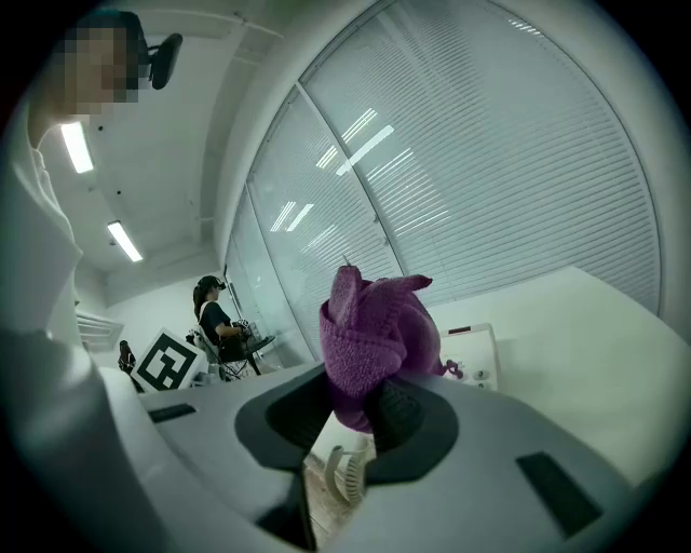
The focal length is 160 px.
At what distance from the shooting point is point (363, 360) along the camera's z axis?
0.07 meters

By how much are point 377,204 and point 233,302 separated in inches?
163.72

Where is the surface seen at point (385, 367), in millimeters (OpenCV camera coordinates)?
(20, 43, 71)

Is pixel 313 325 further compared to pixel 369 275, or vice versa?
pixel 313 325

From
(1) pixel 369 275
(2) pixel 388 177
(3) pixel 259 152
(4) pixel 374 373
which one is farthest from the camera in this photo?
(3) pixel 259 152

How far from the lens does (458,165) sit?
419 millimetres

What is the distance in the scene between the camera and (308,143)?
78.8cm

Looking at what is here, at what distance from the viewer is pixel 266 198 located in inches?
48.38

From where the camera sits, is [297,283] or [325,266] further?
[297,283]

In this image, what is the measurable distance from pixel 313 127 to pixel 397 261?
0.90 m

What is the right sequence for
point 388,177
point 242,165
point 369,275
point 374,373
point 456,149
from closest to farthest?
point 374,373, point 456,149, point 388,177, point 369,275, point 242,165

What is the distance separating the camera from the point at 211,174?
1.89 m

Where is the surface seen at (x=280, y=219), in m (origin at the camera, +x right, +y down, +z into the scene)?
(-0.501, -0.451, 1.164)

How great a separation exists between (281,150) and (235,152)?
1.08 metres

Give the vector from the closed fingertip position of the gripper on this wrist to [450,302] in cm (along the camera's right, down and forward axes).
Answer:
(39.7, 3.8, 43.2)

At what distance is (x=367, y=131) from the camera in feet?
1.86

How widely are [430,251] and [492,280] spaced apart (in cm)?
25.2

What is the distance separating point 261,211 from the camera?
1.32 metres

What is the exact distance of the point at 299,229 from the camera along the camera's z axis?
103.5 cm

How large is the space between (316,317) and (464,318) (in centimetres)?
96.3

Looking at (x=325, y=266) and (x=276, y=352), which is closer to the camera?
(x=325, y=266)

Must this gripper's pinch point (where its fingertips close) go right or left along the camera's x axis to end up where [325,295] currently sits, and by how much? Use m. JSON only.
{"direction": "left", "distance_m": 0.122}

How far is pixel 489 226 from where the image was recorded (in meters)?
0.42

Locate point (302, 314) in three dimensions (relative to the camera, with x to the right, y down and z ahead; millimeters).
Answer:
(-356, 307, 1322)

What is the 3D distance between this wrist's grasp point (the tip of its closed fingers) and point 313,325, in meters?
1.22

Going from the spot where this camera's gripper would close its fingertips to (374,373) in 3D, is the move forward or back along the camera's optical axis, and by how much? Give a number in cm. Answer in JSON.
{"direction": "back", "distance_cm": 3.6}

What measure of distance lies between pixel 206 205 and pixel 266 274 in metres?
2.48
